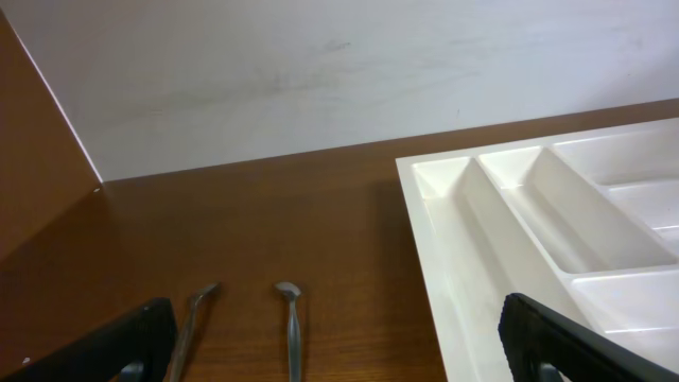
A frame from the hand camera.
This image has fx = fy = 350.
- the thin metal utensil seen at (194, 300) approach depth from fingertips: 19 centimetres
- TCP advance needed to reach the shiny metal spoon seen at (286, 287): 19 centimetres
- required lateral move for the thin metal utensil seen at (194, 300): left
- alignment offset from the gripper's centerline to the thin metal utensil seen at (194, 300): left by 15 centimetres, down by 18 centimetres
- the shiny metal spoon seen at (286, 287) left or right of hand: left
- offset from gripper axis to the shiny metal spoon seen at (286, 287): left by 5 centimetres, down by 16 centimetres
